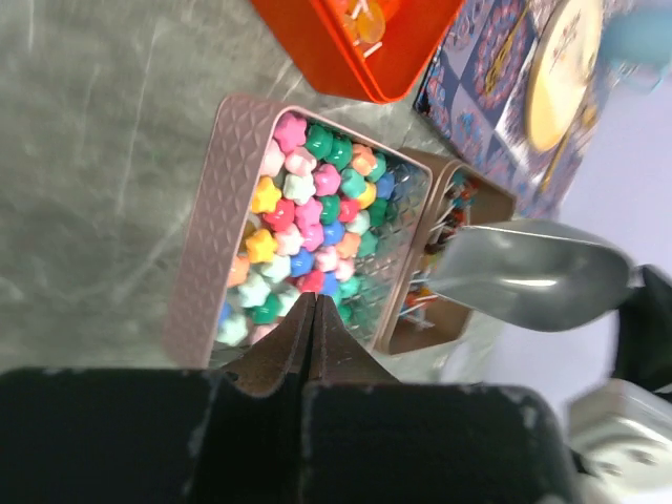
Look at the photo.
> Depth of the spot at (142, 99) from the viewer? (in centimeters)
20.2 centimeters
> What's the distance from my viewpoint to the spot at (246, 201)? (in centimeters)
21.2 centimeters
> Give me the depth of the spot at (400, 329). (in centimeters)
45.2 centimeters
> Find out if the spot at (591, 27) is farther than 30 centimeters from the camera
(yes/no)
yes
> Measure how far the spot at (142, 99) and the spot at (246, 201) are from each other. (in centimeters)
7.1 centimeters
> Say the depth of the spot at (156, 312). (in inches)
9.9 inches
